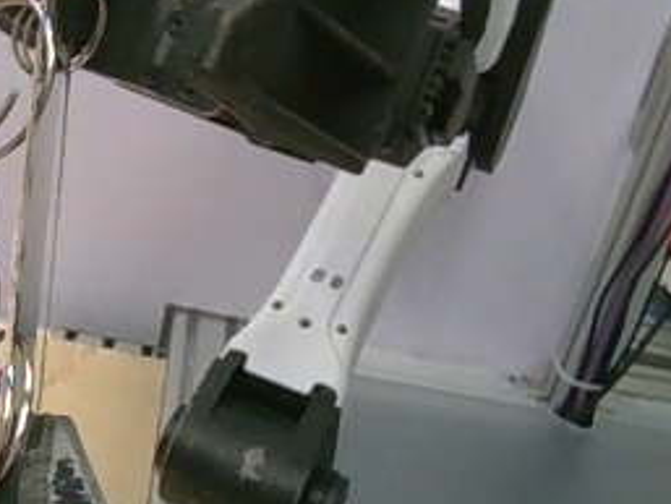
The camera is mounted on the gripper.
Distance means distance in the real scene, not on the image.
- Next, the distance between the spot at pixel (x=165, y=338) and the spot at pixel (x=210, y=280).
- roughly 5.7 cm
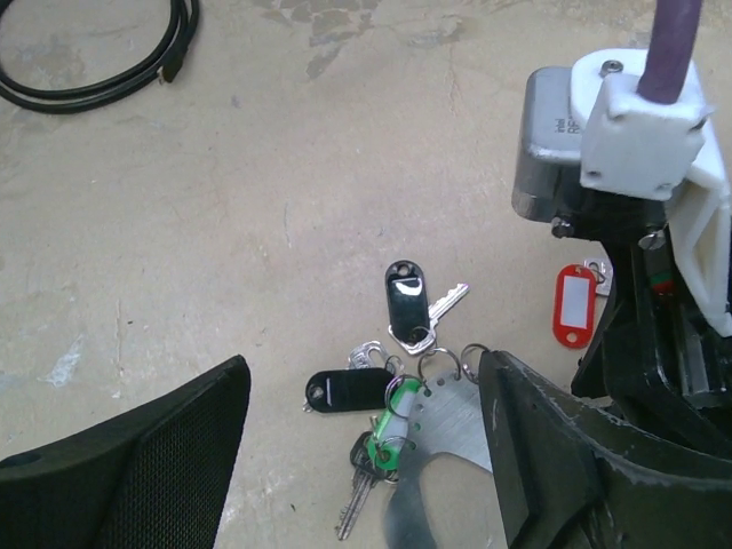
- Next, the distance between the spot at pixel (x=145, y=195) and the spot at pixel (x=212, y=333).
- roughly 10.2 cm
